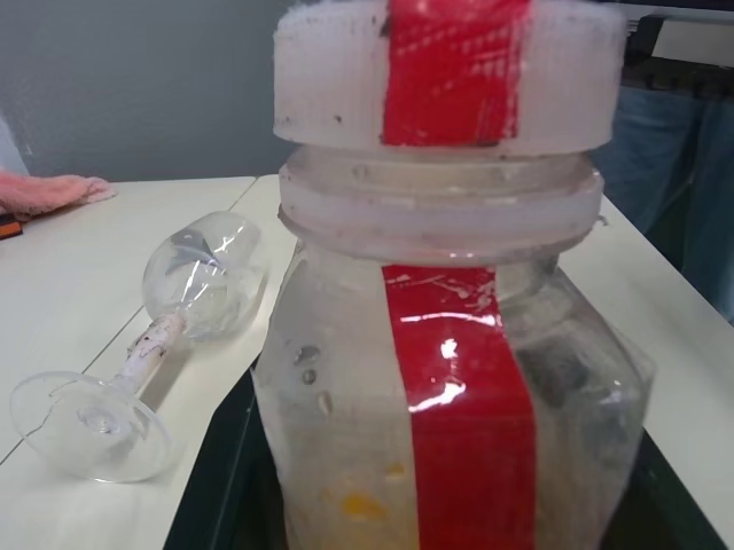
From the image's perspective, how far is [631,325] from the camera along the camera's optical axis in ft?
0.934

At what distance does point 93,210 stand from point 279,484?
1.978 ft

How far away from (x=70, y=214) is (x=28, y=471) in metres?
0.424

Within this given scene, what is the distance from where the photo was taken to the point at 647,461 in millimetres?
66

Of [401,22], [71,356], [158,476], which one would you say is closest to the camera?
[401,22]

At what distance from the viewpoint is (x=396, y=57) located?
2.37 inches

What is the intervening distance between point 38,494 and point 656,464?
0.253 m

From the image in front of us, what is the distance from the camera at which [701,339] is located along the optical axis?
0.882 ft

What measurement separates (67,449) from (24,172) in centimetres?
71.8

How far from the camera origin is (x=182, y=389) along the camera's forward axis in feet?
0.855

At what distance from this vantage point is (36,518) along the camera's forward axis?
199 millimetres

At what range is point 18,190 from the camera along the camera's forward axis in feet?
1.668

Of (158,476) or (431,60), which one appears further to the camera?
(158,476)

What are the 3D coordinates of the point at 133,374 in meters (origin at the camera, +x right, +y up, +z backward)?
(-0.127, -0.050, -0.244)

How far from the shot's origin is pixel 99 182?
61.5 cm

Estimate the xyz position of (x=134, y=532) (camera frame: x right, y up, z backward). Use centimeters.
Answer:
(-9.9, -10.5, -18.9)

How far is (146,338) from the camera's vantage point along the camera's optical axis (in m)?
0.265

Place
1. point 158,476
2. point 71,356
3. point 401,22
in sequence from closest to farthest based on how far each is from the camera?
point 401,22
point 158,476
point 71,356

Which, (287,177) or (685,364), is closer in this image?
(287,177)

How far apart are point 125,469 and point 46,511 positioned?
3.4 cm

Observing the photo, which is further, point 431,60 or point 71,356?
point 71,356

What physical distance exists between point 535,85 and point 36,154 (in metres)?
0.890

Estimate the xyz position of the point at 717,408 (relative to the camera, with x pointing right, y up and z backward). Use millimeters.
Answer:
(170, -62, -221)
